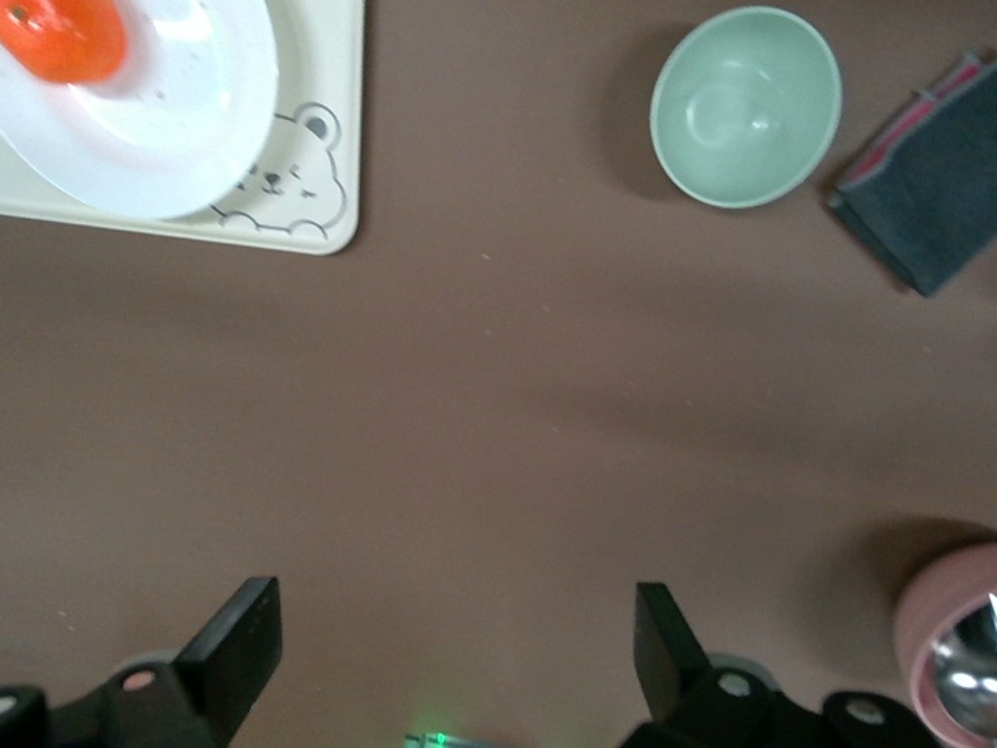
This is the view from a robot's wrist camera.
Based on the wrist camera, what up or down move of the end effector aligns it with the tray located at x=306, y=170, in cm?
Up: 18.4 centimeters
The tray located at x=306, y=170 — left of the gripper or not? (yes/no)
Yes
How far must the jaws travel forward to reach the level of the tray located at x=306, y=170, in cm?
Roughly 33.0 centimeters
